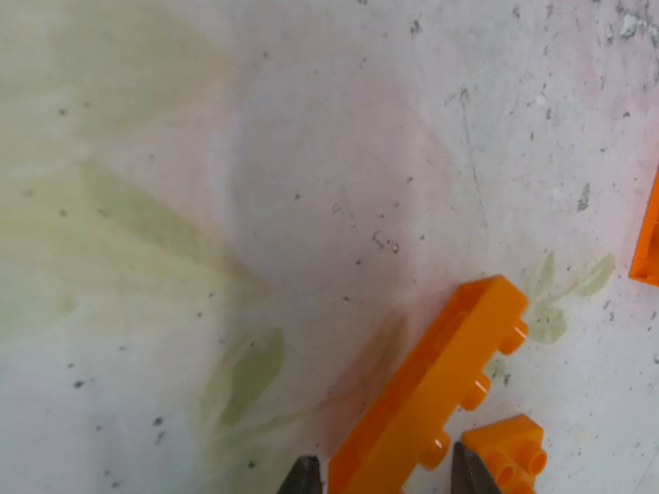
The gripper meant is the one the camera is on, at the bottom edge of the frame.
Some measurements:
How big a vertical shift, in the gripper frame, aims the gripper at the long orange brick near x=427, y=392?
0.7 in up.
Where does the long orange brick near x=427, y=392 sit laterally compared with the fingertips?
0.4 in right.
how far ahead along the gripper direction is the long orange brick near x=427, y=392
0.3 in.
